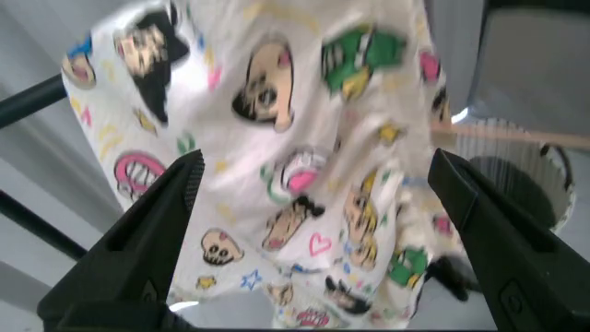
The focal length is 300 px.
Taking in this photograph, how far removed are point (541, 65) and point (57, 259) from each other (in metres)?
1.866

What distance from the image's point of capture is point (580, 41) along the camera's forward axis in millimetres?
1103

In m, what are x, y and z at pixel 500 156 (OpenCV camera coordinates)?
(0.723, -0.035, 1.021)

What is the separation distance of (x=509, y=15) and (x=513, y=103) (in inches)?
15.98

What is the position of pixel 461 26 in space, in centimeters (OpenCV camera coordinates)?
(64.7, -53.3, 112.2)

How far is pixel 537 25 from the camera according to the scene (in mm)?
1170

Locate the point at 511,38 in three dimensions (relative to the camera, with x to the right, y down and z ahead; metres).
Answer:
(0.941, -0.548, 1.259)

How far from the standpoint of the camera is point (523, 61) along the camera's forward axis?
1.277m

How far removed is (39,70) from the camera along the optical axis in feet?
1.914

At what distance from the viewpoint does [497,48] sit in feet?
4.328

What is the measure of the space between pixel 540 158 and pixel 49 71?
125.8 cm

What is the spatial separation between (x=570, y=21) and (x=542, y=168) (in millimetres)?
660

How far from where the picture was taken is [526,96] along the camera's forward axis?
52.71 inches

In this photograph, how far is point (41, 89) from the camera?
1.182ft

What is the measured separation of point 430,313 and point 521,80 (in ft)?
3.578

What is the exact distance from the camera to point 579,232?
1.063 metres

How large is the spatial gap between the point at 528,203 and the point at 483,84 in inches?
26.92

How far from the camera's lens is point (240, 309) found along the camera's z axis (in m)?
1.230
